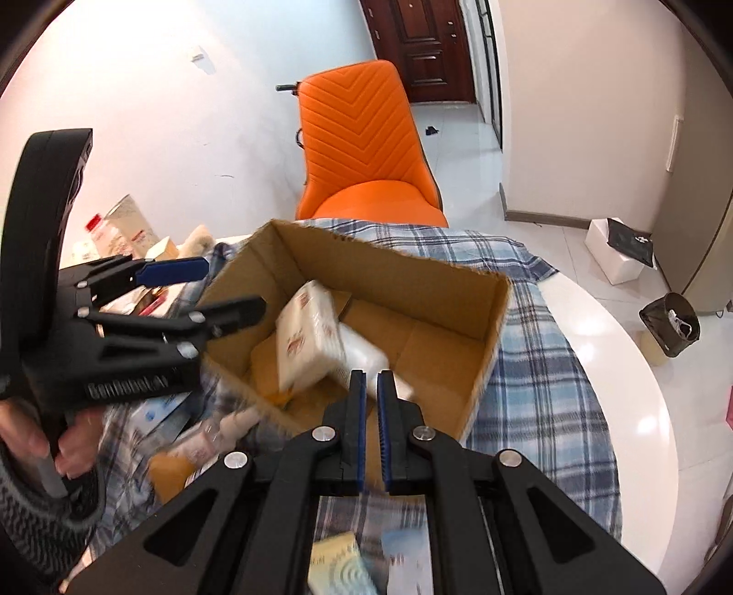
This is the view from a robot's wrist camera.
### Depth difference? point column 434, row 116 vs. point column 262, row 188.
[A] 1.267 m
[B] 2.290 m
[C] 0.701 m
A

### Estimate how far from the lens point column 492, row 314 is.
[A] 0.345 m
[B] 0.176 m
B

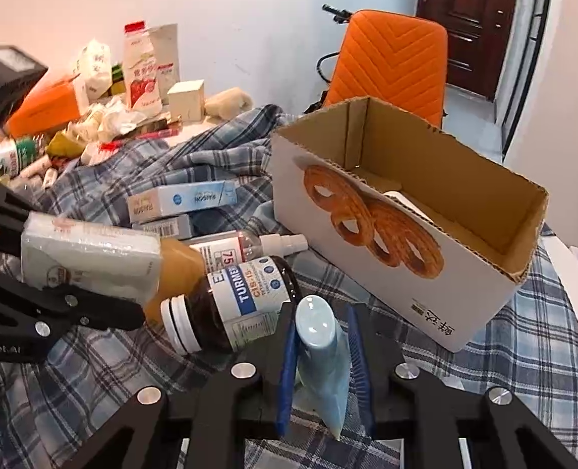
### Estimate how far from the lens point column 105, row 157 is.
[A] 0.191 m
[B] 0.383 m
B

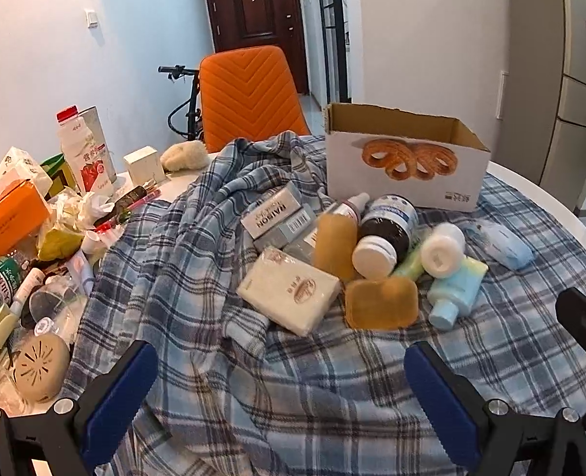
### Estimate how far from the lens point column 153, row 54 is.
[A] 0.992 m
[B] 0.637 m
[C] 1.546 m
C

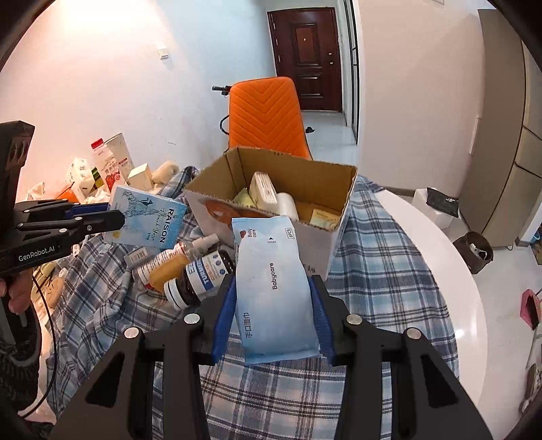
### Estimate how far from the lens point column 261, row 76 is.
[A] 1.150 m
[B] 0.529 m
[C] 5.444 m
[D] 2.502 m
D

